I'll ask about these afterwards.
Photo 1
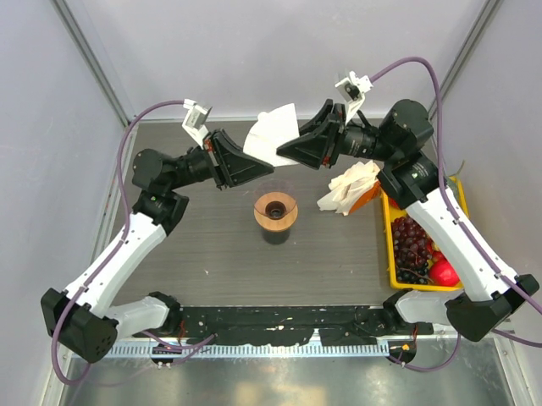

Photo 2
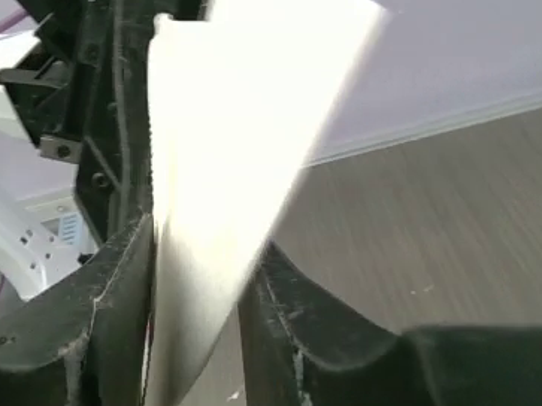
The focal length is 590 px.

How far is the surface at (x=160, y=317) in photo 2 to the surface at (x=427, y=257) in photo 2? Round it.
Around 61 centimeters, point to point.
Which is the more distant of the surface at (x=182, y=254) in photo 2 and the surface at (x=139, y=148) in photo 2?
The surface at (x=139, y=148) in photo 2 is further away.
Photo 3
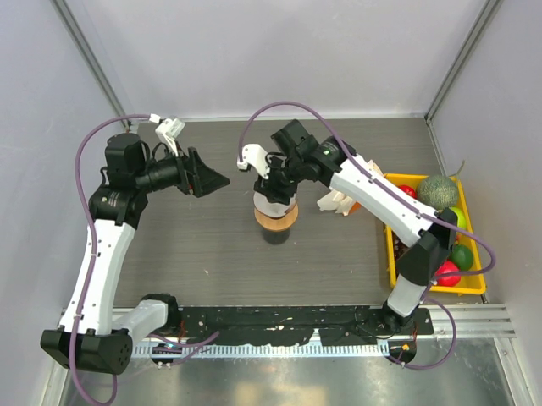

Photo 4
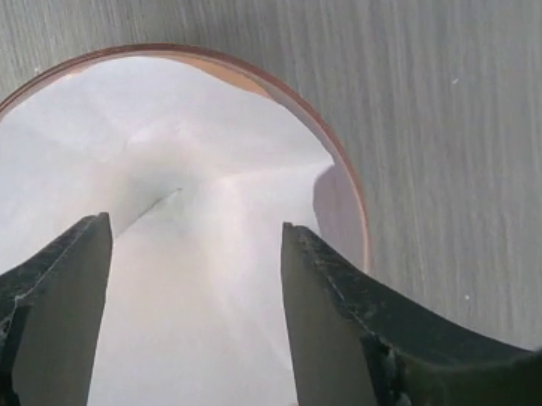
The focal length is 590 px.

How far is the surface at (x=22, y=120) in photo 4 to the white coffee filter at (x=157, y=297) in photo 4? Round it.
Just about 8 centimeters.
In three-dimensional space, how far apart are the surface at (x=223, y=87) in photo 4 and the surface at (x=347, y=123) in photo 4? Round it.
Roughly 24 centimeters.
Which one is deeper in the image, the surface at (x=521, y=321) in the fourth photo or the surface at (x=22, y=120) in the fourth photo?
My answer is the surface at (x=521, y=321) in the fourth photo.
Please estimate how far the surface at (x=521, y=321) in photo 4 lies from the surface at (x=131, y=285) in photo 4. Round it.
It comes to 35 centimeters.
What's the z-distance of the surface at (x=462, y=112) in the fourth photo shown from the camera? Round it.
About 40 centimeters.
